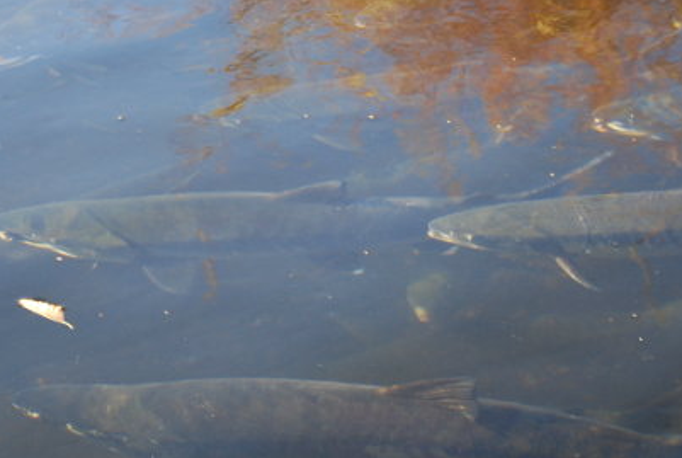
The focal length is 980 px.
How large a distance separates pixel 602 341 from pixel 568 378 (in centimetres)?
26

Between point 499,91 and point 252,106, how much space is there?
1.35 metres

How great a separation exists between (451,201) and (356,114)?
1.00m

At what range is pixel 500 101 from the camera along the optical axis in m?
5.24

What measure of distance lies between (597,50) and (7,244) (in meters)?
3.45

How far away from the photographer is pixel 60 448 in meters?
3.44

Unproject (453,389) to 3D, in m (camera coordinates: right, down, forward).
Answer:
(0.39, 0.55, 3.33)

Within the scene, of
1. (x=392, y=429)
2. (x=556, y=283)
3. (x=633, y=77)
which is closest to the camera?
(x=392, y=429)

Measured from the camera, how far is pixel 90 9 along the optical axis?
273 inches

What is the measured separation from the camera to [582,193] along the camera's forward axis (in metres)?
4.58

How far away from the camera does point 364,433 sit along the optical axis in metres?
3.31

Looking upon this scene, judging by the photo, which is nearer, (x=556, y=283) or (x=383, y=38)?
(x=556, y=283)

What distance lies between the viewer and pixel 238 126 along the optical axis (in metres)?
5.33

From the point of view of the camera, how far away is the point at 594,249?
4140 millimetres

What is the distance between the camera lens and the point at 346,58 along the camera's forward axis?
598 cm

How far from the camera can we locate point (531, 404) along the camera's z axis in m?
3.47

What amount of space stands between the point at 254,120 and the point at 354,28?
1356 millimetres

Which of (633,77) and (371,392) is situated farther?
(633,77)

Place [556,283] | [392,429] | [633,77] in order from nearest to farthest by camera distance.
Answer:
1. [392,429]
2. [556,283]
3. [633,77]

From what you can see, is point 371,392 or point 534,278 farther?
point 534,278

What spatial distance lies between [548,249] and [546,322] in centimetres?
40

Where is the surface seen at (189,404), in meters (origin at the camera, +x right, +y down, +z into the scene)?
(-0.55, 0.64, 3.51)

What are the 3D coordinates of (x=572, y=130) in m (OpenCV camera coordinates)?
(1.17, -0.49, 5.01)
